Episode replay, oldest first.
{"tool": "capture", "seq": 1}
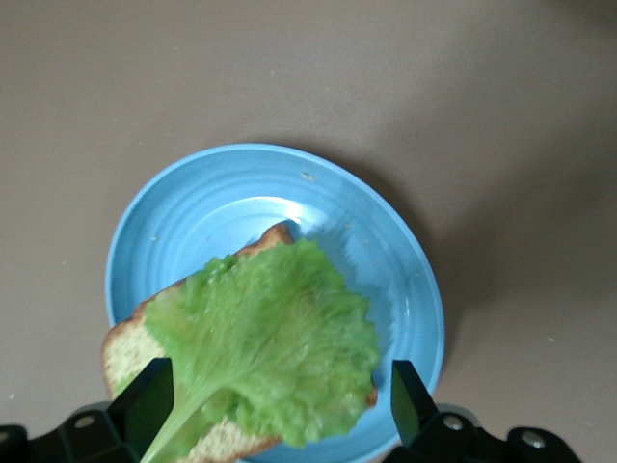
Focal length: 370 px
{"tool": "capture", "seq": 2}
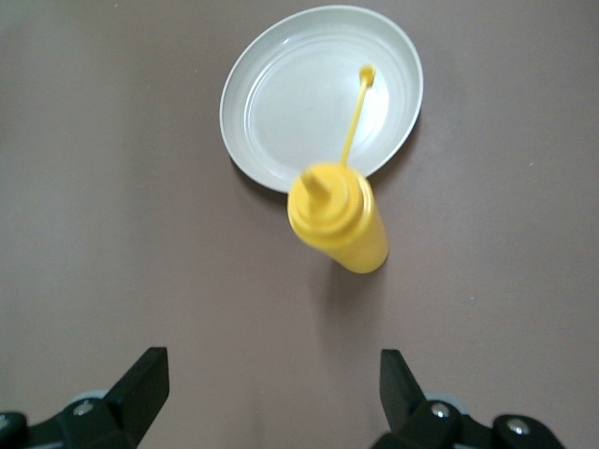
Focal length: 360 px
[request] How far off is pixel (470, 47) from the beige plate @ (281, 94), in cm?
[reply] That's roughly 18.8 cm.
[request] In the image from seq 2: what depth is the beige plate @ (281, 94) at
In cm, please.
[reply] About 37.8 cm from the camera.
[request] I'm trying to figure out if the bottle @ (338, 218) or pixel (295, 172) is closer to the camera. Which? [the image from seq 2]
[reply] the bottle @ (338, 218)
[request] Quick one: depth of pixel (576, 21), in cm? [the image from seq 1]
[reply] About 16.3 cm.
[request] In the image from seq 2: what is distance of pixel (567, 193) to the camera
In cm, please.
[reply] That's 29.1 cm.
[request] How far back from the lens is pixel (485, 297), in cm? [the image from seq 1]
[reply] 20.1 cm, roughly.
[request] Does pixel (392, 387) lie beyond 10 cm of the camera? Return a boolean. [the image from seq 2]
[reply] True
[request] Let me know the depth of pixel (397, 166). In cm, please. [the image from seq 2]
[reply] 33.4 cm from the camera.
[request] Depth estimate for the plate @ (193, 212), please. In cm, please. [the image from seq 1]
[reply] Approximately 22.1 cm.
